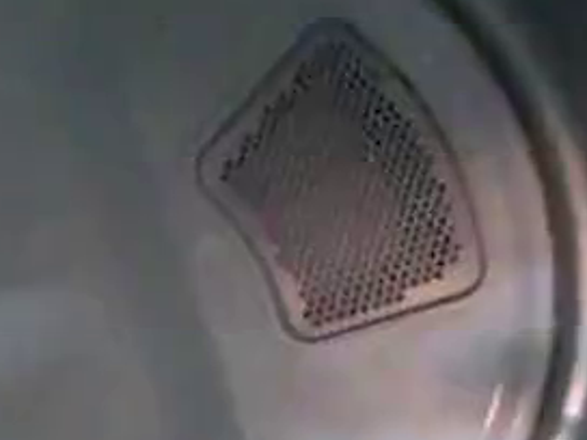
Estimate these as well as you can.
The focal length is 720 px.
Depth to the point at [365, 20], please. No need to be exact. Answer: Looks like 521 mm.
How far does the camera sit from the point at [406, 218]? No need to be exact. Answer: Approximately 535 mm.
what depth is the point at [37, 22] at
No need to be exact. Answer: About 466 mm.
